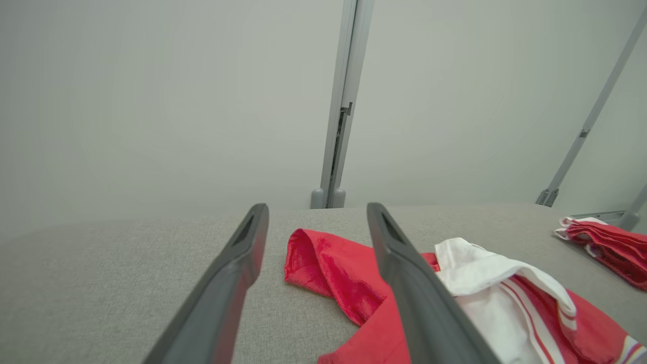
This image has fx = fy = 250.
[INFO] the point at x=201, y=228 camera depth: 35.0 cm
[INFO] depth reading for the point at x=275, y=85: 59.4 cm
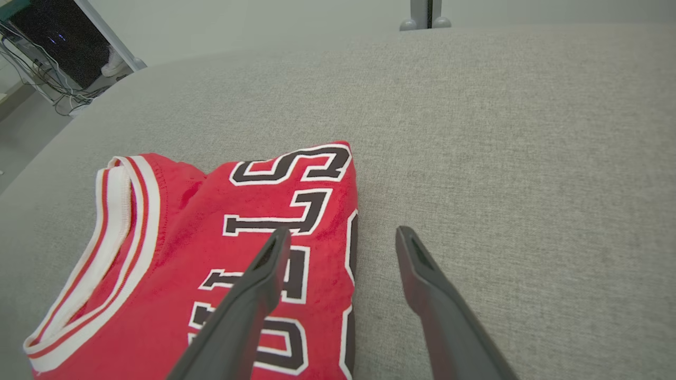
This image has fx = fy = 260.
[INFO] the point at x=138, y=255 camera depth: 17.0 cm
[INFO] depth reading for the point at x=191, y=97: 33.7 cm
